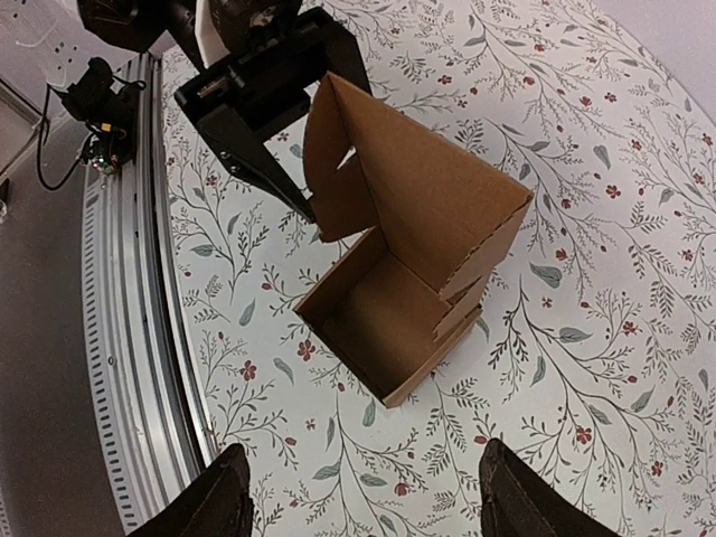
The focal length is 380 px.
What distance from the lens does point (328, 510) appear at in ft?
0.96

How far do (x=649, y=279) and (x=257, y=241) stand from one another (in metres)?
0.40

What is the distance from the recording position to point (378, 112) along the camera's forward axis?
154 millimetres

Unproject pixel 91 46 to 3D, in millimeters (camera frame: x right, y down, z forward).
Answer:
(-535, -437, 541)

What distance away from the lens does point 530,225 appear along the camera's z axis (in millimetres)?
341

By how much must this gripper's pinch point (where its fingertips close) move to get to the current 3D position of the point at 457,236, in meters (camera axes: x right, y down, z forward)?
(0.051, -0.068, 0.106)

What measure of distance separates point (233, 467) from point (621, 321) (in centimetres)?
34.5

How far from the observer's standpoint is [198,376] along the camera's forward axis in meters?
0.36

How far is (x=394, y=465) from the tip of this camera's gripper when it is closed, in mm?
237

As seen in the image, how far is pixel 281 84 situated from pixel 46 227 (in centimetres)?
58.3

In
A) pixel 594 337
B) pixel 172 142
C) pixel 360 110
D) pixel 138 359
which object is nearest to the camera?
pixel 360 110

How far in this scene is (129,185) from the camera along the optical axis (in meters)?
0.48

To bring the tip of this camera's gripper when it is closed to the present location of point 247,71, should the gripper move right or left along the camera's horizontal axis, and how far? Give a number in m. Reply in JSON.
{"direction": "left", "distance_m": 0.061}

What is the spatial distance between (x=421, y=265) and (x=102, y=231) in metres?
0.45

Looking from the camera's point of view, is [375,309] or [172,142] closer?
[375,309]

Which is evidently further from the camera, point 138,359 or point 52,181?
point 52,181

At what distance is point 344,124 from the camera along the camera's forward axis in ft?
0.62

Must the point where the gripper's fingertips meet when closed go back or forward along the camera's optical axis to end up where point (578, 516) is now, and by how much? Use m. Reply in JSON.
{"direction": "back", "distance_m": 0.040}

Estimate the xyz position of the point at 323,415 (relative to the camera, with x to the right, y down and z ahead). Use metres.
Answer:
(-0.032, 0.134, 0.323)

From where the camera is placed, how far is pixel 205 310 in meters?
0.38

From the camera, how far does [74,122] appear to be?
0.59 meters

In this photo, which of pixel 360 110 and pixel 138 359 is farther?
pixel 138 359

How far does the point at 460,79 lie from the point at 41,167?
0.79 meters

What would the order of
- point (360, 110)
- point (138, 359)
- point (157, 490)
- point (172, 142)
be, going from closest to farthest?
1. point (360, 110)
2. point (157, 490)
3. point (138, 359)
4. point (172, 142)

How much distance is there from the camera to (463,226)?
18.3 cm

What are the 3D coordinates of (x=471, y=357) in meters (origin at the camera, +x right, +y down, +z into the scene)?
(0.097, 0.079, 0.315)

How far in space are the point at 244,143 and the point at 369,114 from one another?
6.6 cm
